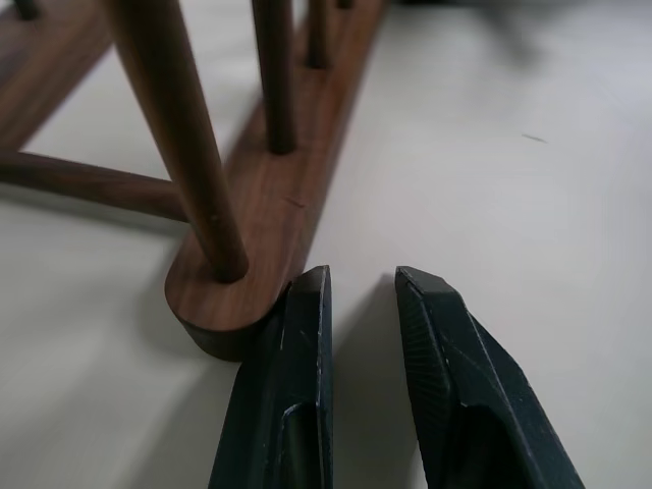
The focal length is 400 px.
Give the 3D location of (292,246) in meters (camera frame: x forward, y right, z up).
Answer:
(0.092, -0.008, 0.000)

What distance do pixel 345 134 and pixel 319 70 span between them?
0.075 feet

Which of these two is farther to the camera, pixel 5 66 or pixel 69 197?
pixel 5 66

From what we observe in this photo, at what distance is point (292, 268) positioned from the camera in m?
0.093

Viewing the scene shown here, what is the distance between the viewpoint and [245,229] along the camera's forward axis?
94mm

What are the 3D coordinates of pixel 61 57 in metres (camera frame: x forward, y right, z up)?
(0.159, -0.107, 0.076)

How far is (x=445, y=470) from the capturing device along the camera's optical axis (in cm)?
6.5

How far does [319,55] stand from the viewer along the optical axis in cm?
12.7

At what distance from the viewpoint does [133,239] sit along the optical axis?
0.366 feet

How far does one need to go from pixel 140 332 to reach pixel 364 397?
57 millimetres

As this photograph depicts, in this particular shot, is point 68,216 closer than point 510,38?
Yes

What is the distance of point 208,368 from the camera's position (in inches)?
3.81

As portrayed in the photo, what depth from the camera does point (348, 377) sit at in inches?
3.79

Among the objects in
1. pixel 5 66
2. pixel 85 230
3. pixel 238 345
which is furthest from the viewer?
pixel 5 66

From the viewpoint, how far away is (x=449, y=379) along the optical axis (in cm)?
6.2

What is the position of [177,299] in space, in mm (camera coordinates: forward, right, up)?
(84, -31, -11)

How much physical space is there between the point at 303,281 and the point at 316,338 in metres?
0.019

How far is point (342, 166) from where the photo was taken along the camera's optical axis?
13.2 centimetres

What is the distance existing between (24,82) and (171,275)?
12.3 centimetres

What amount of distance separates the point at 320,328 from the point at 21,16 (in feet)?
0.653

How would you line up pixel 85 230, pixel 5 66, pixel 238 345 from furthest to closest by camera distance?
1. pixel 5 66
2. pixel 85 230
3. pixel 238 345

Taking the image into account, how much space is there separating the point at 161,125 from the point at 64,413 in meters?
0.074

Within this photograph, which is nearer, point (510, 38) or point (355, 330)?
point (355, 330)
